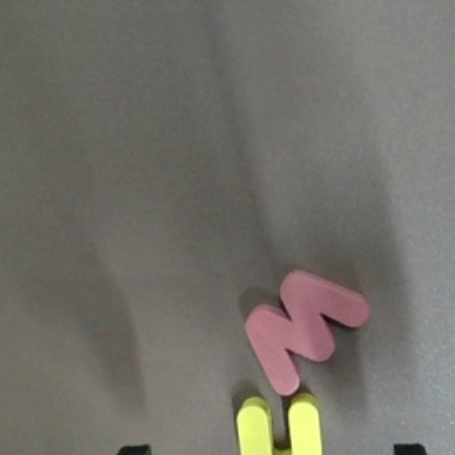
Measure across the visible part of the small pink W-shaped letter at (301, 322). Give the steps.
Physical size ~ 3.1 cm
Opposite edges: (260, 364), (339, 285)
Size in the image = sqrt((339 - 260)**2 + (364 - 285)**2) = 112 px
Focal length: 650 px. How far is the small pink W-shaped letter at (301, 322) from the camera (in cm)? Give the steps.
Distance = focal length * physical size / size in the image = 650 * 3.1 / 112 = 18.0 cm
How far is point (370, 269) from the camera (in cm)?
18.6
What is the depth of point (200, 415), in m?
0.19
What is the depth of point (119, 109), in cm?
18.2
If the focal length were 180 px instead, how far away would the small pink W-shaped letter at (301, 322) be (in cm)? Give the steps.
Distance = focal length * physical size / size in the image = 180 * 3.1 / 112 = 5.0 cm
